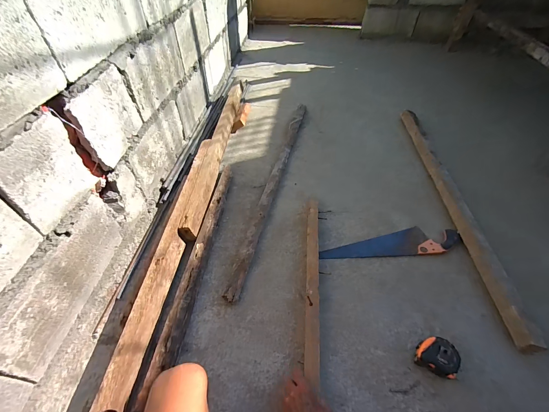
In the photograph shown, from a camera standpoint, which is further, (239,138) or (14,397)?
(239,138)

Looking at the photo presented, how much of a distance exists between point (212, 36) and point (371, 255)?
4.602 ft

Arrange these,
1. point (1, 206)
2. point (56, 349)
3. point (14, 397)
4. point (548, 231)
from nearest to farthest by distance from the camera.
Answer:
point (1, 206) → point (14, 397) → point (56, 349) → point (548, 231)

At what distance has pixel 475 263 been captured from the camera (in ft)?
2.734

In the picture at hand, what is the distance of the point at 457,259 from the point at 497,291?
0.123 meters

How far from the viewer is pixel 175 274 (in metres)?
0.787

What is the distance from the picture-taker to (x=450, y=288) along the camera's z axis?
2.575ft

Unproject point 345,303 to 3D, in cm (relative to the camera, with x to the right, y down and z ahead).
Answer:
(19.7, 27.3, 76.0)

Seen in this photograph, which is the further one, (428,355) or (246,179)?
(246,179)

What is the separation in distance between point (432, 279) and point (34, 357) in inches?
40.06

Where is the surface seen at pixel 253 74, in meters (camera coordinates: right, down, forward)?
(-0.148, -0.911, 1.853)

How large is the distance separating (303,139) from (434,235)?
701mm

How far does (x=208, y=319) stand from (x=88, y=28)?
2.553 feet

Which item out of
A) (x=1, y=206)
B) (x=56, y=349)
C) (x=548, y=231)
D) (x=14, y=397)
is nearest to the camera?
(x=1, y=206)

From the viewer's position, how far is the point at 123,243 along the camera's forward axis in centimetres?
82.5

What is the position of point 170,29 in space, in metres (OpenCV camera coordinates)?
(-0.398, -0.676, 1.011)

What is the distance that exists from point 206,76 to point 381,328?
4.592 feet

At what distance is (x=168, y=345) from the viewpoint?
0.628 metres

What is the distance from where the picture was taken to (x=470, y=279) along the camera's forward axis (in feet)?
2.635

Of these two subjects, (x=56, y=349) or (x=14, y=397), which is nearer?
(x=14, y=397)

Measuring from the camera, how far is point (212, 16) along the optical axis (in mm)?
1455

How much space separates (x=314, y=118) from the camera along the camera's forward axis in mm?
1479

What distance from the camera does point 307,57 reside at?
219.5 centimetres
